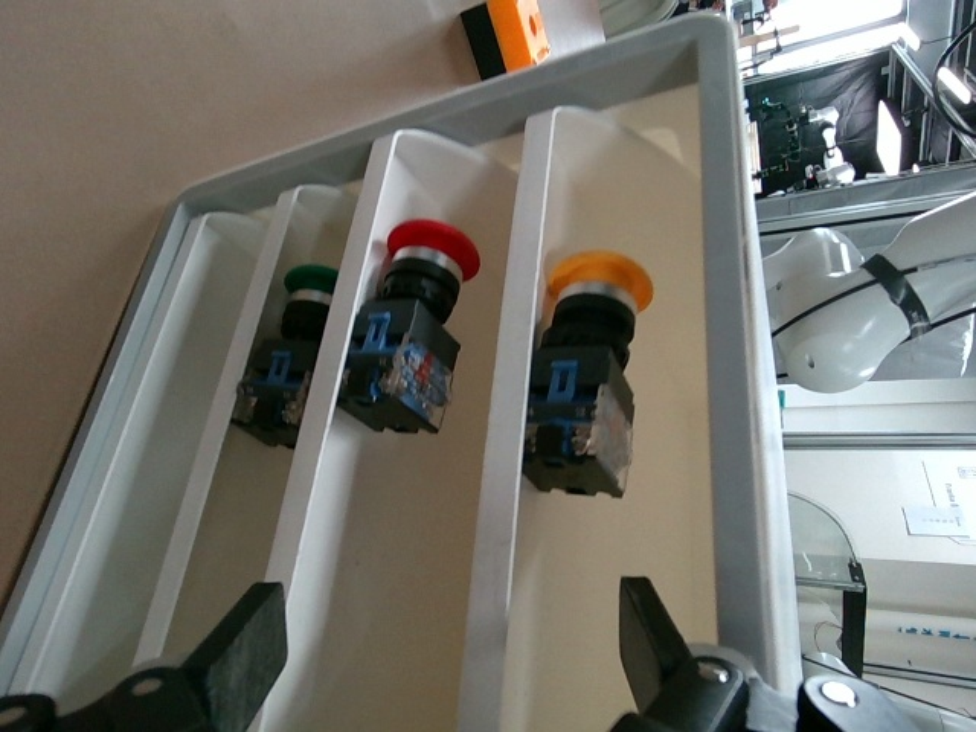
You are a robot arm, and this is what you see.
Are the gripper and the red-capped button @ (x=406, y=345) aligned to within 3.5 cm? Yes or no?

no

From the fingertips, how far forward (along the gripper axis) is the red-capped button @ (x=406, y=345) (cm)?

Around 4 cm to go.

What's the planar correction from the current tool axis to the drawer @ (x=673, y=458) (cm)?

Shift 7 cm right and 3 cm up.

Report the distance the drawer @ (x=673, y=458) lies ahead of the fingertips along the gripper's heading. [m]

Around 0.03 m to go.

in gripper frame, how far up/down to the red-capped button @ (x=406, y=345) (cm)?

Move the gripper 7 cm up.

